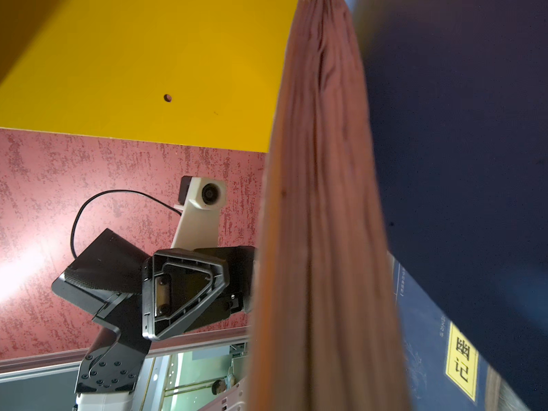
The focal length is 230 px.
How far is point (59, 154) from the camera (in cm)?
44.4
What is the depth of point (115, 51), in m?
0.174
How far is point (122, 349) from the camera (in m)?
0.257
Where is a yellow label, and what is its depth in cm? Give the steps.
Position in the image: (462, 353)
Edge pixels: (446, 360), (478, 362)
Apparent size = sqrt((478 - 446)**2 + (362 - 360)**2) = 32 px
Actual size ~ 3.0 cm
Distance = focal length * actual size / apparent size = 230 * 3.0 / 32 = 21.6 cm
